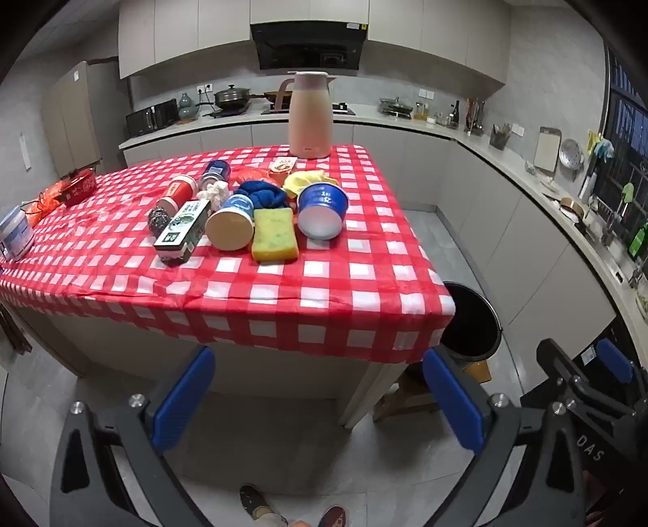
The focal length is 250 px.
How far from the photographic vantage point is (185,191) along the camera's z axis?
436mm

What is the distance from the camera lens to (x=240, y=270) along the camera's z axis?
337 mm

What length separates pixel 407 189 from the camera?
200.2 cm

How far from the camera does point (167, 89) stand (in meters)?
1.606

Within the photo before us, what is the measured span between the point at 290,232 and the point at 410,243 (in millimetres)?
196

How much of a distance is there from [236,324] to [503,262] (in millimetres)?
1577

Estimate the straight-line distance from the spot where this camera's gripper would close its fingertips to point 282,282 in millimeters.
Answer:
197

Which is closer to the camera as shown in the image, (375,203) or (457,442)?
(375,203)

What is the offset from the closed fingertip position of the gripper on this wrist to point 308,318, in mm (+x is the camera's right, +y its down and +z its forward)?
(-9, 16, 163)

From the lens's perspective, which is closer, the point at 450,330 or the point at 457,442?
the point at 450,330

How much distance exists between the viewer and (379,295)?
0.306 meters

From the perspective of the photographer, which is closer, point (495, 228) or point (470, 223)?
point (495, 228)

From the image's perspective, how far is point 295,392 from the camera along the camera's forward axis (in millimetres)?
938

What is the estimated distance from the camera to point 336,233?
371 millimetres

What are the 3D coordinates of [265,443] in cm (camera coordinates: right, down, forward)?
(-21.3, 70.0, 85.3)

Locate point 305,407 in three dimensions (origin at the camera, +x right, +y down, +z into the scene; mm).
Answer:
(-45, 574, 980)

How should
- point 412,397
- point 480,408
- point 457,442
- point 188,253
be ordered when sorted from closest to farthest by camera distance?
point 480,408 < point 188,253 < point 412,397 < point 457,442

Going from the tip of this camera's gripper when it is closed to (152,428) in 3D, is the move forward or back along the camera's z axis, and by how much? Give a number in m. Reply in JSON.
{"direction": "back", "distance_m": 0.073}

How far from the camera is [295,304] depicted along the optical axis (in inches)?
11.67

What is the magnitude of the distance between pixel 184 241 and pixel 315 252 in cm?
20.2

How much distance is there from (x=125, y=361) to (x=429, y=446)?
146.1 centimetres

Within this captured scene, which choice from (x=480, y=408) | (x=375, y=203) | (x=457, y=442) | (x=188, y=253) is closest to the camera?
(x=480, y=408)

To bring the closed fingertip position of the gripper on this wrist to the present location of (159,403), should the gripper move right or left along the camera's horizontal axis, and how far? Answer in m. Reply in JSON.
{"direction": "left", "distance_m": 0.055}

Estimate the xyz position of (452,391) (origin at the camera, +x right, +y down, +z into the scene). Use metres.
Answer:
(0.054, 0.045, 0.079)

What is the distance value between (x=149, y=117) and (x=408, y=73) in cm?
241.0

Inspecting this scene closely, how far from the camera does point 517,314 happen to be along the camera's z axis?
3.565 ft

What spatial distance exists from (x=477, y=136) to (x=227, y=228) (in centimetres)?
268.0
